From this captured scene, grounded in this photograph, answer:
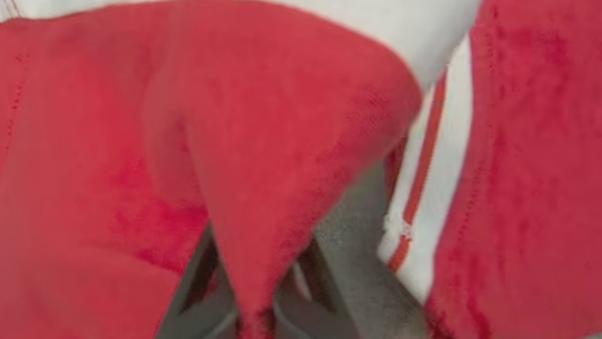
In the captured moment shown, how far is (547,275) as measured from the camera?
16.8cm

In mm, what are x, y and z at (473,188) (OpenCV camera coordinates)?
(50, 5, 172)

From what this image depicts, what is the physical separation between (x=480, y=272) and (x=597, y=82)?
2.68 inches

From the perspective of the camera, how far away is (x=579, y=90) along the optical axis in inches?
7.06

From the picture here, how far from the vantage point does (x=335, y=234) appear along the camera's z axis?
7.64 inches

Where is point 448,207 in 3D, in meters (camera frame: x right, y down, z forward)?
(0.042, 0.011, 0.169)

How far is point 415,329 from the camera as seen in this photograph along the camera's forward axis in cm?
18.4

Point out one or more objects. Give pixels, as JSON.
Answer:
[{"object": "garment", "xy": [73, 148]}]

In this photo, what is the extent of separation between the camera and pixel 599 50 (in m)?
0.182

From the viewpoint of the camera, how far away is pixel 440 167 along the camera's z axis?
172mm

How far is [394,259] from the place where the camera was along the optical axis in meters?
0.164

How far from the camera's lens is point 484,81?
0.179 meters
